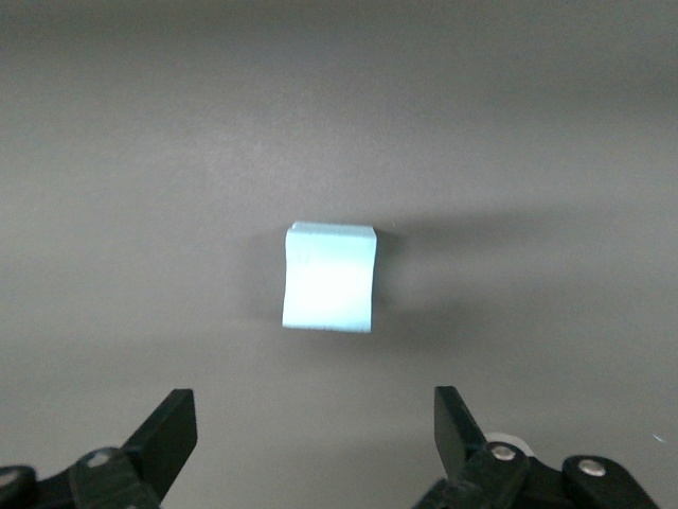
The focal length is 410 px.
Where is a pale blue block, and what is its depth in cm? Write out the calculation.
Location: (331, 257)
Edge pixels: (286, 274), (372, 279)
Size in the image = sqrt((372 - 286)^2 + (279 - 274)^2) = 86 px
Real size ≈ 5.6 cm
Depth = focal length * real size / size in the image = 410 * 5.6 / 86 = 26.7 cm
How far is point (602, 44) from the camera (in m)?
0.28
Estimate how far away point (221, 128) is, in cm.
29.7
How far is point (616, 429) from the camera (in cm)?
33.8
